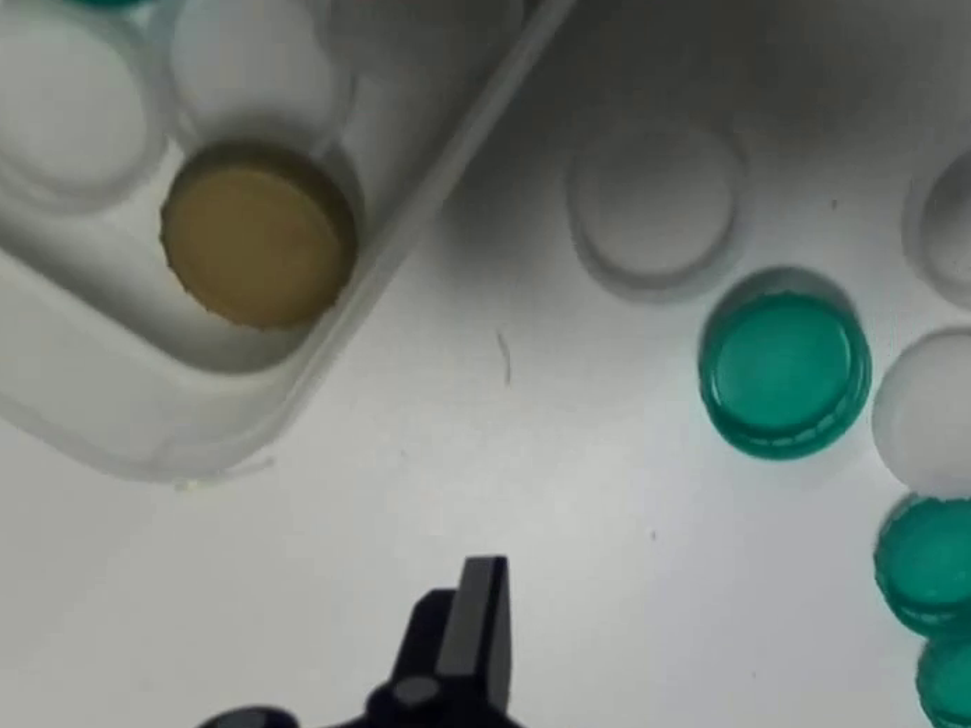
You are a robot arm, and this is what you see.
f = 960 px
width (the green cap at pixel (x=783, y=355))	1.6 inches
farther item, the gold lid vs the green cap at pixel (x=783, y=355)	The green cap
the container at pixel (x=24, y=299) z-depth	8.3 inches
